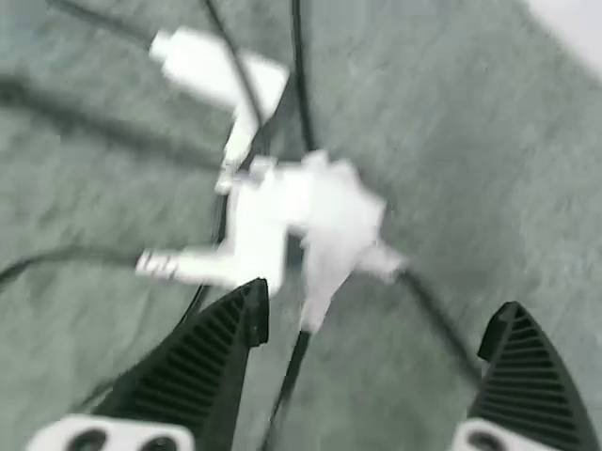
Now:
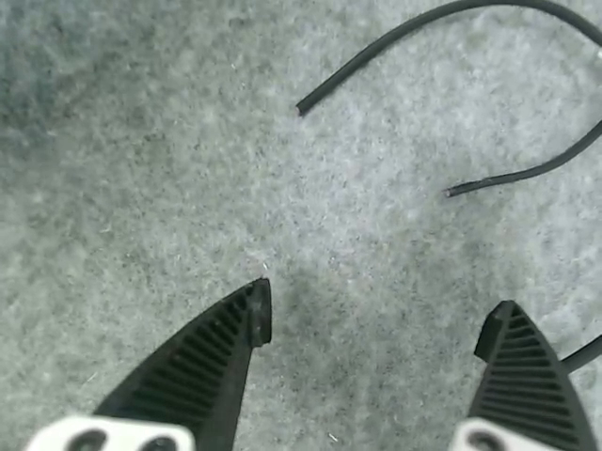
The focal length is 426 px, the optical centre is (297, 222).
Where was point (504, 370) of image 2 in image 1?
on the gripper
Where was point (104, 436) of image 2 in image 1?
on the gripper
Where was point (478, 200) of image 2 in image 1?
hidden
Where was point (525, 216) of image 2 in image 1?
hidden
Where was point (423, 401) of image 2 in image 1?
out of view
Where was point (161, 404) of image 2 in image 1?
on the gripper
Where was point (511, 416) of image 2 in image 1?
on the gripper
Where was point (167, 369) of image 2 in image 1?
on the gripper
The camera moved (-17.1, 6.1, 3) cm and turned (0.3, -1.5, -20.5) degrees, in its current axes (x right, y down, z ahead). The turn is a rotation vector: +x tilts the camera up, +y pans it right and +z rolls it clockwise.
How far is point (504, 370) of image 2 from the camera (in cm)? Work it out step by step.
Same point in image 1: it moves with the camera, so can't triangulate
Depth by eye ≈ 9.5 cm
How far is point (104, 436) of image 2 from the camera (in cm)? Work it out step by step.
Same point in image 1: it moves with the camera, so can't triangulate
Depth by eye ≈ 7.2 cm
